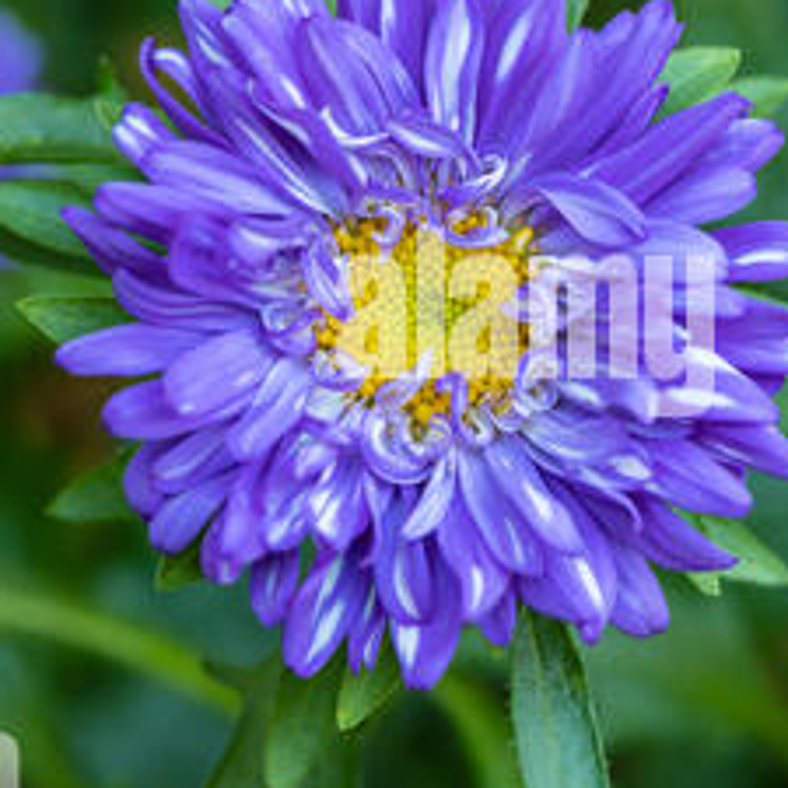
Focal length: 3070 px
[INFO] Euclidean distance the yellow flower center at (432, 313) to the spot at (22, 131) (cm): 3.8
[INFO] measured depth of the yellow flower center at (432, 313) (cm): 25.4
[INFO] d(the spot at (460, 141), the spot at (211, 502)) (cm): 3.5
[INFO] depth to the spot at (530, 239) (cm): 25.2
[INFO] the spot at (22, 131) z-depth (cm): 25.7
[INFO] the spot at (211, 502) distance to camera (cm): 23.6
